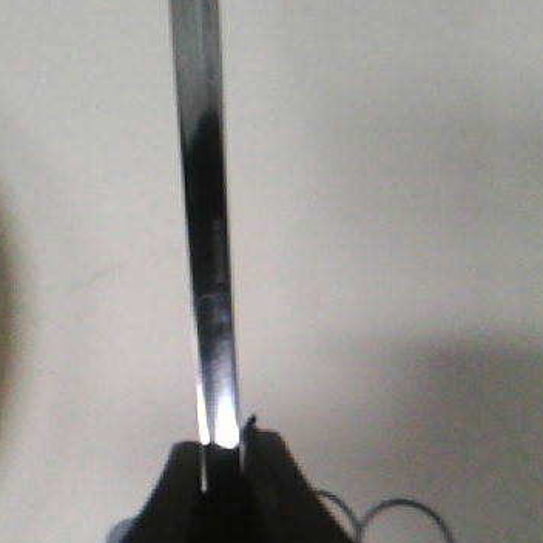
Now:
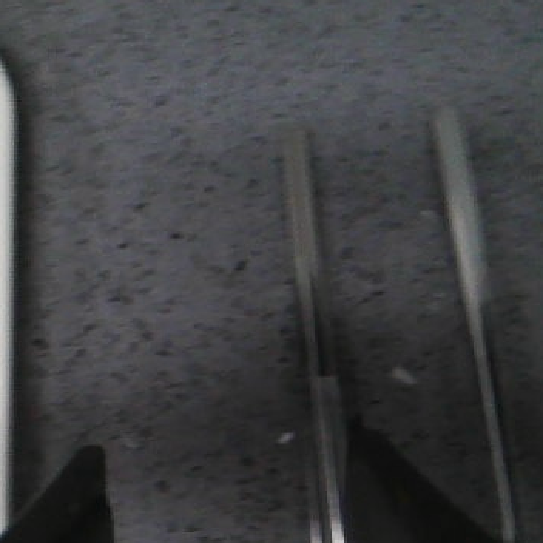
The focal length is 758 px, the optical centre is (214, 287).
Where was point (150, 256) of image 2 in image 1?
out of view
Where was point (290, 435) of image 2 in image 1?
out of view
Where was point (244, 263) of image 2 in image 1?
out of view
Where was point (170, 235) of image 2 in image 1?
out of view
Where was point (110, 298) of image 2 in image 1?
out of view
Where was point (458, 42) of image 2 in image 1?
out of view
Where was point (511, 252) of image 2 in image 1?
out of view
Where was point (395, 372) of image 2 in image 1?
out of view
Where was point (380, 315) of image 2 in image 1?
out of view
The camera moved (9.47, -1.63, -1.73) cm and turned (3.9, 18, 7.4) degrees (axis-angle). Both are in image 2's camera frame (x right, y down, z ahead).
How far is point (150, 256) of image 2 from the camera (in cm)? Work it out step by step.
In image 1: out of view, so can't triangulate
Depth by eye ≈ 22.5 cm
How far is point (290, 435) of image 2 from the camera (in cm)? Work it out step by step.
In image 1: out of view, so can't triangulate
Depth by eye ≈ 21.6 cm
